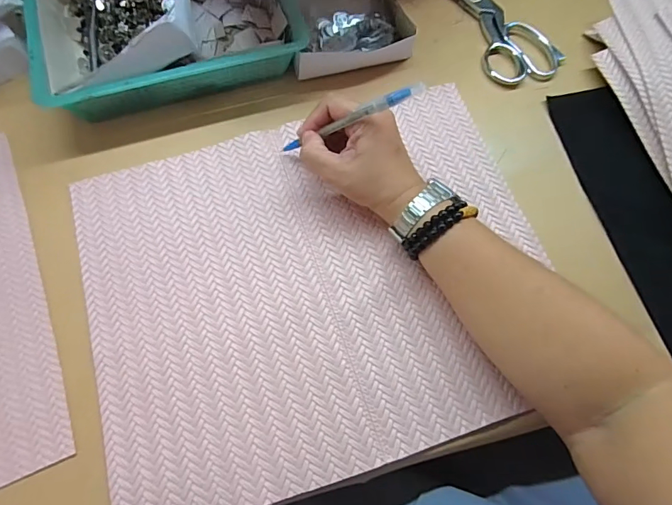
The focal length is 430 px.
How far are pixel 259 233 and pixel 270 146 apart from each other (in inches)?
3.42

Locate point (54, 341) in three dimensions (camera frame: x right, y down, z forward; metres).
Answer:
(-0.231, 0.073, 0.341)

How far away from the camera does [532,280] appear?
11.89 inches

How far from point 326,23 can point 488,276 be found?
1.027 ft

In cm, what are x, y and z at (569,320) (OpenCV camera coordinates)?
(14.6, 4.2, 28.4)

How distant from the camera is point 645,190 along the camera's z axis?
0.409 meters

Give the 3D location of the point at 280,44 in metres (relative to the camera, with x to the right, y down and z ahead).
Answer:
(-0.053, -0.196, 0.394)

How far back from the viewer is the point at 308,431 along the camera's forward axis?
0.335 m

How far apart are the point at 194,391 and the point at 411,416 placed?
0.559 ft

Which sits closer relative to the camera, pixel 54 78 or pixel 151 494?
pixel 151 494

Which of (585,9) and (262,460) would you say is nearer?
(262,460)

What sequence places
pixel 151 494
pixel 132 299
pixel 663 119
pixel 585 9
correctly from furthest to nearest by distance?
pixel 585 9, pixel 663 119, pixel 132 299, pixel 151 494

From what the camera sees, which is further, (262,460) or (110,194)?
(110,194)

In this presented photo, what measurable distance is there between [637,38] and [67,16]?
22.06 inches

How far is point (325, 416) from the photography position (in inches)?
13.35

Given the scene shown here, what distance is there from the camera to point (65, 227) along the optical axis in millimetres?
368

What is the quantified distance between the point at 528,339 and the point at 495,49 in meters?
0.320

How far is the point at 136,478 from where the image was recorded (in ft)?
1.027

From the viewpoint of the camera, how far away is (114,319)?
0.352 m

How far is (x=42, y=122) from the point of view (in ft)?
1.292

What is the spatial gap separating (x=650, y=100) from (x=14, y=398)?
1.988 feet

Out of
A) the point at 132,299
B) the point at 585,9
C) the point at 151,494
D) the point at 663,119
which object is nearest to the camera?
the point at 151,494

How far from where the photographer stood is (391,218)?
360 millimetres
